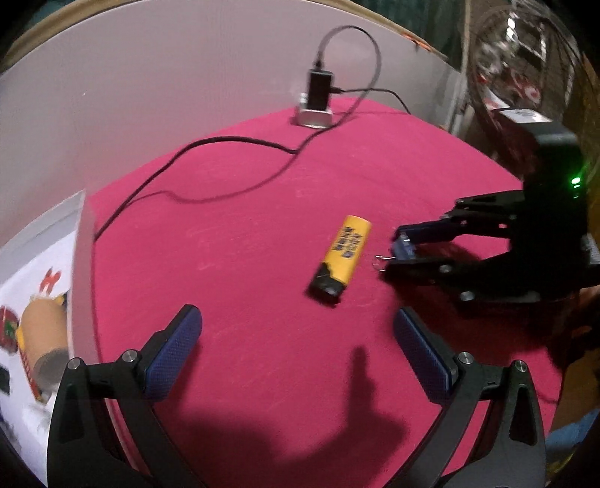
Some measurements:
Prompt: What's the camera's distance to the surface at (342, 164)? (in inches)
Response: 10.6 inches

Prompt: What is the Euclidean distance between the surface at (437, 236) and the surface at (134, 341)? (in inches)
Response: 9.6 inches

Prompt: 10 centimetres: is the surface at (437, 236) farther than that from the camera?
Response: yes

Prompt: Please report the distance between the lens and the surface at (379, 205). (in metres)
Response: 0.222 metres

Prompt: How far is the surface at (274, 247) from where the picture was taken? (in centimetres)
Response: 18.2 centimetres

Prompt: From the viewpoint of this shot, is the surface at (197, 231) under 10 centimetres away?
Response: no

